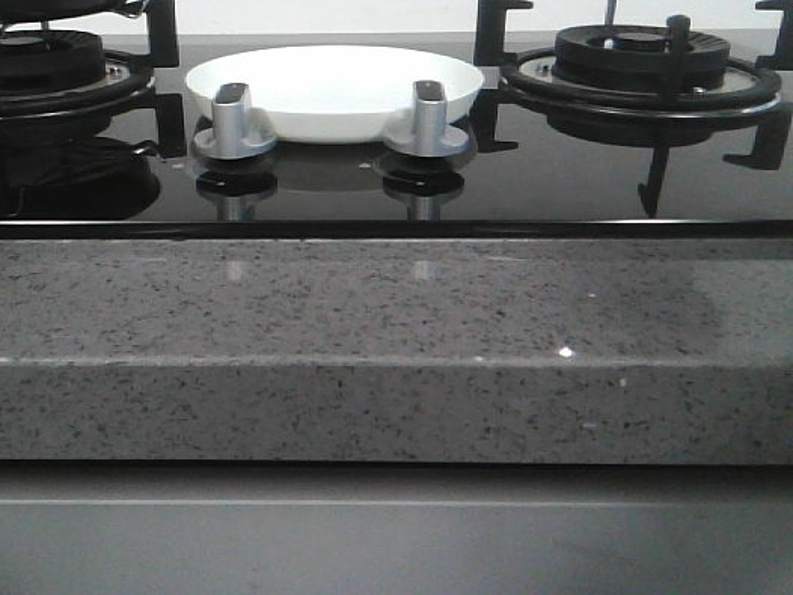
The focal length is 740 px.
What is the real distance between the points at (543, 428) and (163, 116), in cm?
39.4
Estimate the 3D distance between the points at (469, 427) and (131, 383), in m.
0.11
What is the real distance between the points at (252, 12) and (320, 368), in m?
0.62
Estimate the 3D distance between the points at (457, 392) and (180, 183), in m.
0.66
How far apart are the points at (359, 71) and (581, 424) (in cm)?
35.8
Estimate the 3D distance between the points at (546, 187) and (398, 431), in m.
0.66
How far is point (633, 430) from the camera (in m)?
0.24
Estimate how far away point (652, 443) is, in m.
0.24
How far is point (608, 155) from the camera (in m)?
0.83
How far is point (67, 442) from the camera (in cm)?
24.7
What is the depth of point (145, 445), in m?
0.25
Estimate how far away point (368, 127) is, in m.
0.39
